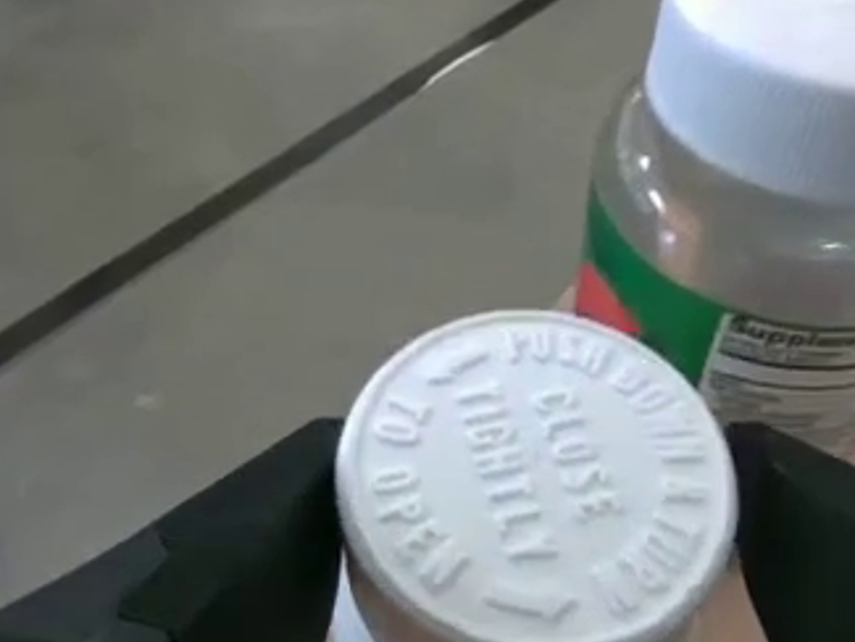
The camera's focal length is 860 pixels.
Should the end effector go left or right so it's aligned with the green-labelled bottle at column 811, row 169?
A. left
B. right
B
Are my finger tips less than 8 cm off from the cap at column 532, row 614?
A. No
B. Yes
B
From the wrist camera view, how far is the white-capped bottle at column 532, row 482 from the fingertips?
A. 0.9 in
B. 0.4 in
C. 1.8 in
A
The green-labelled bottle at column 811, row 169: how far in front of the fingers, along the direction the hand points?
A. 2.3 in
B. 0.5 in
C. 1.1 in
B
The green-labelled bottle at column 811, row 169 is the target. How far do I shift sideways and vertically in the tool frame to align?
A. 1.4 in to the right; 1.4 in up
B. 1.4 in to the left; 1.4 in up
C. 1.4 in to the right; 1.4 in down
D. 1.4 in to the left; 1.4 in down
A
